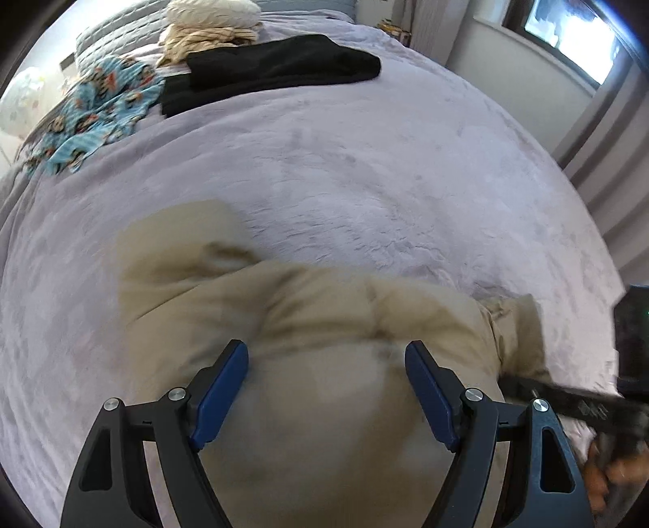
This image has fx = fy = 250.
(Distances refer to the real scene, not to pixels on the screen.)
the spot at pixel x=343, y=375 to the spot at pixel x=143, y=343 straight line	10.1 centimeters
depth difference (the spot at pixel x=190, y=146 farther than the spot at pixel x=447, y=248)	4.9 centimeters
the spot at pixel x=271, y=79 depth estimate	37.7 centimeters
